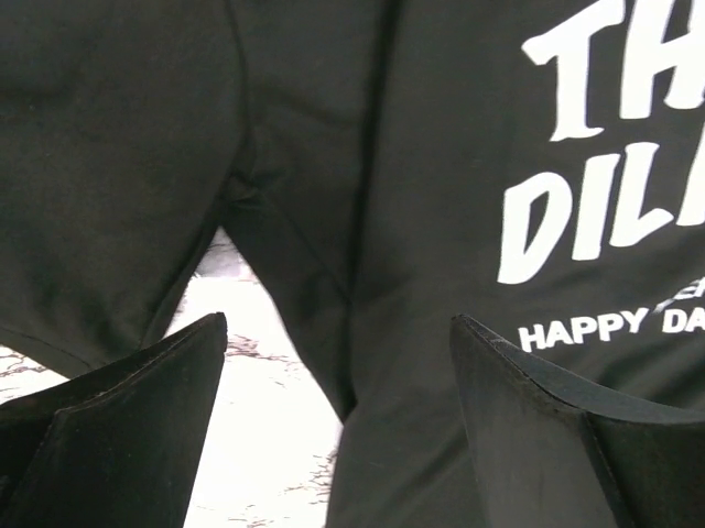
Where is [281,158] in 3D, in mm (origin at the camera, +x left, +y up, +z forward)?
(25, 37, 145)

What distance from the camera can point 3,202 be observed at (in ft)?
0.423

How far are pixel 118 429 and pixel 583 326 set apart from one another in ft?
0.628

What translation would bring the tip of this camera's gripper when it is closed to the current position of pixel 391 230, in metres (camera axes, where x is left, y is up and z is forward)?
(-0.020, 0.033, 0.012)

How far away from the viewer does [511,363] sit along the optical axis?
0.316ft

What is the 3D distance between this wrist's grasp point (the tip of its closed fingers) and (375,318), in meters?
0.033

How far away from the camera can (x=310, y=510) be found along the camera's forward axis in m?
0.232

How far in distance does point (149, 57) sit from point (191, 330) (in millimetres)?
78

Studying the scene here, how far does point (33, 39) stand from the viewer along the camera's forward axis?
0.374ft

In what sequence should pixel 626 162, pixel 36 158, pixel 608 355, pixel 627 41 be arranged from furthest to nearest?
1. pixel 608 355
2. pixel 626 162
3. pixel 627 41
4. pixel 36 158

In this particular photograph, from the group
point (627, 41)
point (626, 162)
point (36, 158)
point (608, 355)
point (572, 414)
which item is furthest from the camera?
point (608, 355)

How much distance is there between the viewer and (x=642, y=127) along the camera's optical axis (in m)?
0.168

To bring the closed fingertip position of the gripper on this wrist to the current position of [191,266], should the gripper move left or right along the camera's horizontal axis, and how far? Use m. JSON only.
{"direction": "left", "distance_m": 0.052}

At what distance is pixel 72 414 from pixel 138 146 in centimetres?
8.5

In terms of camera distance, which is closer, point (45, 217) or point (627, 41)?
point (45, 217)

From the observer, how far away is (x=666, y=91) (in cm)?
16.3

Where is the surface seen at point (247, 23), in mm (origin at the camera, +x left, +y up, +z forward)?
(32, 72, 125)

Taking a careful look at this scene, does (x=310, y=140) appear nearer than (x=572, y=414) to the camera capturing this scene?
No

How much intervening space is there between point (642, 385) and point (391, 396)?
0.451 ft

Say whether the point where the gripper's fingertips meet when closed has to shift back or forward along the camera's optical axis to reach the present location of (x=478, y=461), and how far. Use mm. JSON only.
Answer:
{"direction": "back", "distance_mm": 32}

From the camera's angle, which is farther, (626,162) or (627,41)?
(626,162)

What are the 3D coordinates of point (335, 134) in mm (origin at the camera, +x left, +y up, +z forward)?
(7, 45, 144)

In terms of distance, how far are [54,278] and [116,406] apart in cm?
8.5

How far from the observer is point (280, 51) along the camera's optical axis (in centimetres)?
13.0

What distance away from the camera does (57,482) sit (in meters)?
0.066

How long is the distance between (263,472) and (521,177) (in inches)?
7.21

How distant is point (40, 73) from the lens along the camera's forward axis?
4.61 inches
